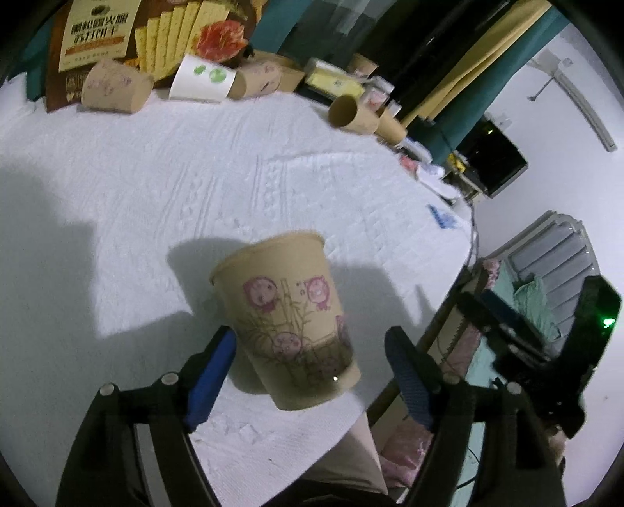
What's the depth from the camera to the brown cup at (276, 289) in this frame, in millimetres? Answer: 107 millimetres
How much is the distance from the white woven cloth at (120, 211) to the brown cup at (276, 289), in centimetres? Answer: 14.8 centimetres
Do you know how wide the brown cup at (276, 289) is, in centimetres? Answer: 5.6 centimetres
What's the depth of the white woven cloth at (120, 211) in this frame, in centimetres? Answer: 14.2 centimetres
